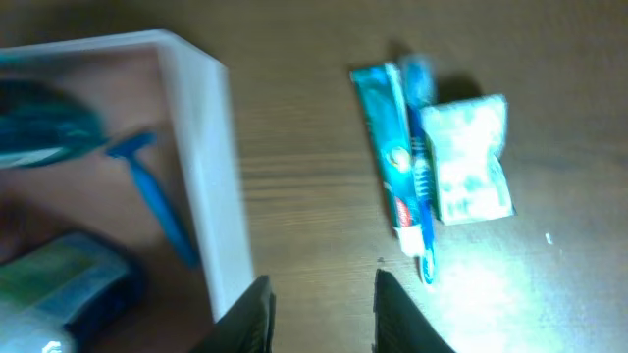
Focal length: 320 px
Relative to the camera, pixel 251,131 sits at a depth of 25cm.
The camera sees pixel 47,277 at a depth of 21cm.
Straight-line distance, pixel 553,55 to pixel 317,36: 18cm.
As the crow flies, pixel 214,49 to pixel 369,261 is 21cm.
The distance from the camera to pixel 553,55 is 24cm.
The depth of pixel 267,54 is 25cm.
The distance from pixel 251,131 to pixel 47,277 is 17cm.
